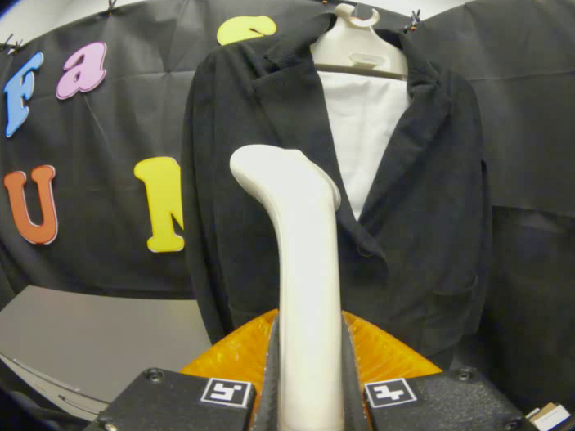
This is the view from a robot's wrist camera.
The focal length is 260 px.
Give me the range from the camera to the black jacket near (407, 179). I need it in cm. About 27.8cm.
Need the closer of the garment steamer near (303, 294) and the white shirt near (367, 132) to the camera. The garment steamer.
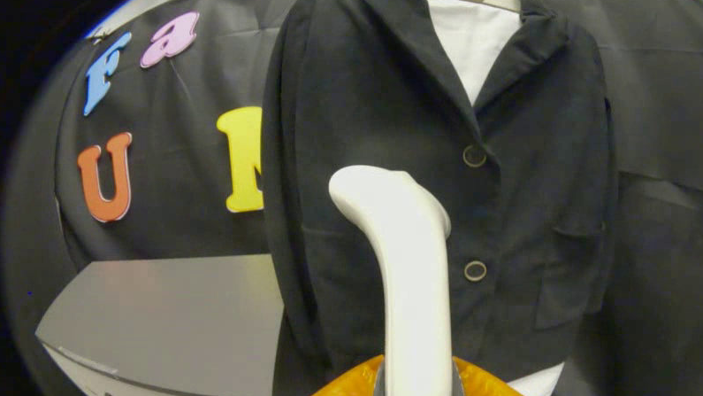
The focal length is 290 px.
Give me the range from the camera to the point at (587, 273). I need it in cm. About 25.0cm.
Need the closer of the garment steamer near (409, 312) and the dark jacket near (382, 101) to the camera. The garment steamer.
